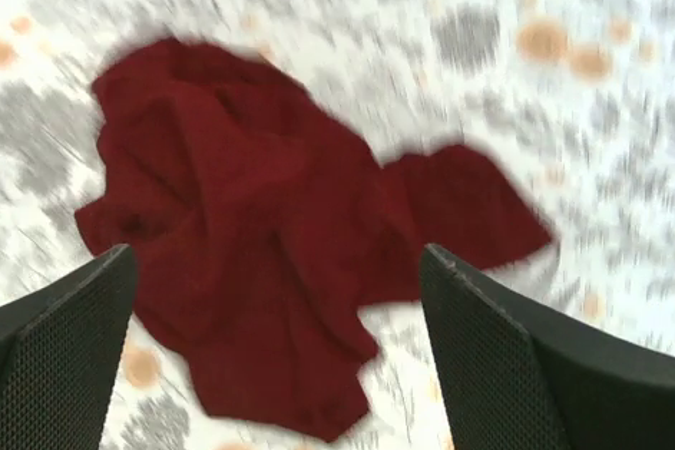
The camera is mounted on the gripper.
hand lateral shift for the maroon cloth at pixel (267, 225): 1.0 centimetres to the left.
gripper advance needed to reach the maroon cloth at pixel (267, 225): 16.8 centimetres.
